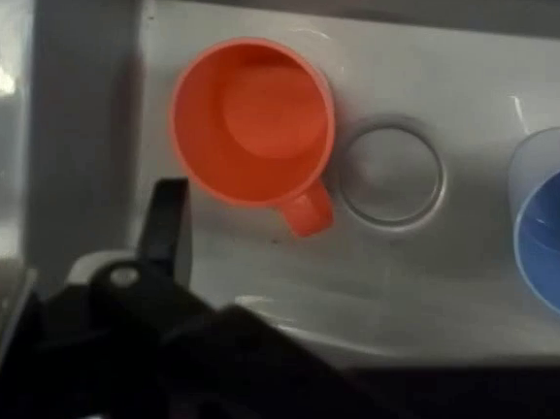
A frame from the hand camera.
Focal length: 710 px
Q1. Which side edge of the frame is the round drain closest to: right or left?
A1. right

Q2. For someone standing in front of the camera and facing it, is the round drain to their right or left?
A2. left

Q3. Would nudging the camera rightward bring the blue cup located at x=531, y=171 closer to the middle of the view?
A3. yes

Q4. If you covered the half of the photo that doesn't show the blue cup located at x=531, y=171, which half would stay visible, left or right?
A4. right

